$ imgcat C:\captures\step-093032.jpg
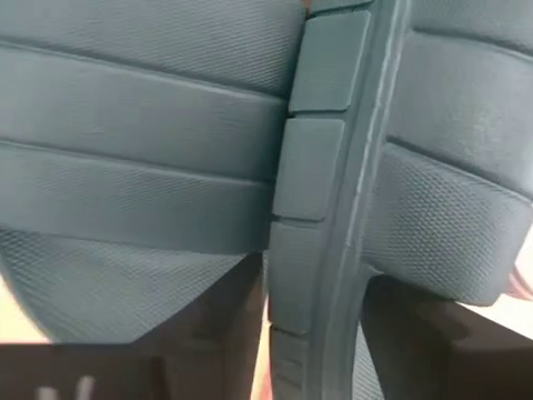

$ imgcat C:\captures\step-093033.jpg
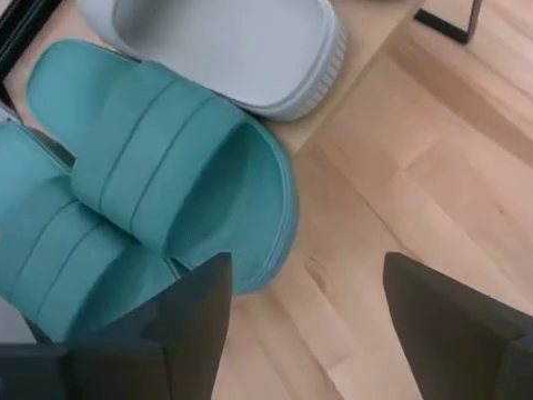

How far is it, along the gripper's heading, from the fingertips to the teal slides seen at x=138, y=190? Around 3.9 inches.
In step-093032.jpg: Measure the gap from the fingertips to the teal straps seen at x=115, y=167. Around 2.6 inches.
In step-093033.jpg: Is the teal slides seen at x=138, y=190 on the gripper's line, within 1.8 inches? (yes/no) No.
